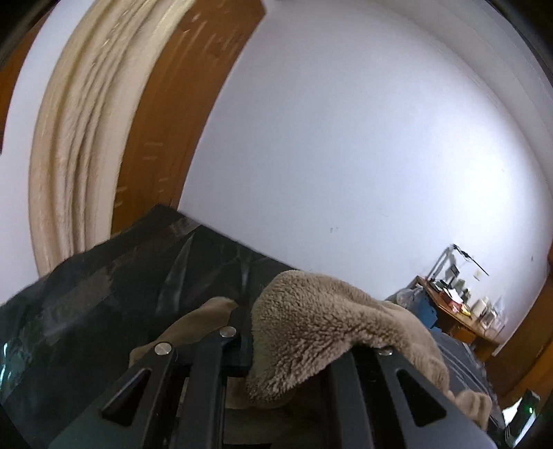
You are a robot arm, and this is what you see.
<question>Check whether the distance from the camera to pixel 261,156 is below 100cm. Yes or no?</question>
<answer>no</answer>
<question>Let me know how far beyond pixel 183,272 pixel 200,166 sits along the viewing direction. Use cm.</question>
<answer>about 128.8cm</answer>
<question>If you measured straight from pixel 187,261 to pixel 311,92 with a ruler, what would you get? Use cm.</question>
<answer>about 148.6cm</answer>
